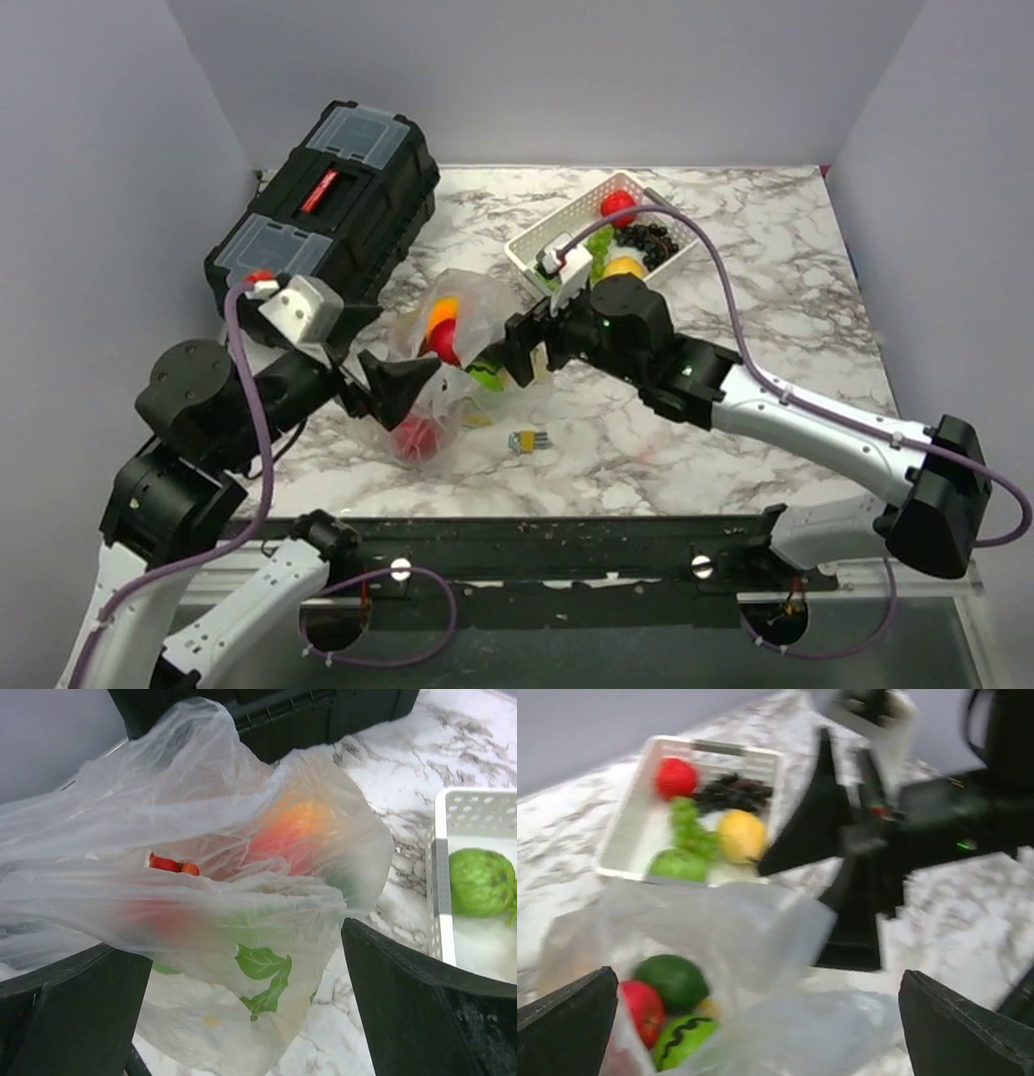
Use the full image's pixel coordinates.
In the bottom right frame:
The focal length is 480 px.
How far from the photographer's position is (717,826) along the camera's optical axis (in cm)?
67.9

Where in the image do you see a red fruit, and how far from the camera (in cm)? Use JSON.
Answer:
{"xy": [643, 1009], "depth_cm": 43.4}

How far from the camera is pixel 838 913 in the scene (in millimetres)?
272

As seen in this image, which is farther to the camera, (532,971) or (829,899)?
(532,971)

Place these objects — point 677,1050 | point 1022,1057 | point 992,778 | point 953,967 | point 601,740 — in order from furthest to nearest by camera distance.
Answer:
1. point 601,740
2. point 953,967
3. point 677,1050
4. point 992,778
5. point 1022,1057

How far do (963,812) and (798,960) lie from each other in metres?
0.13

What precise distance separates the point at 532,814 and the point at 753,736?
1.370 ft

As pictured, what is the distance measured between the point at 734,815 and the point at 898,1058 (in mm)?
383

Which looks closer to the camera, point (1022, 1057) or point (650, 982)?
point (1022, 1057)

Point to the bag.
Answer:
(762, 1051)

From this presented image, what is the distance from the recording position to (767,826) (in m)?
0.73

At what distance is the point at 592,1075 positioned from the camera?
0.414ft

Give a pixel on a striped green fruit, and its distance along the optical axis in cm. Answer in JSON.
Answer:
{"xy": [680, 1039], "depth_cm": 43.4}

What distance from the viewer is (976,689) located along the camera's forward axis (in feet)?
0.83

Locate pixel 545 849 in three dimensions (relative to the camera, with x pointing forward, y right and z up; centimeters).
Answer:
(68.8, -33.2, 4.7)

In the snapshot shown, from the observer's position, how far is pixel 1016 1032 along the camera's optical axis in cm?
9.2

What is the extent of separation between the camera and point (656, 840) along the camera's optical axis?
71.4 cm

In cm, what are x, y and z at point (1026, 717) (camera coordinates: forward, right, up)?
(23.2, 12.0, 7.9)

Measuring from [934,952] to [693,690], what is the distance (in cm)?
62.3

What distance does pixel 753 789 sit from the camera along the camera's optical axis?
0.74 m
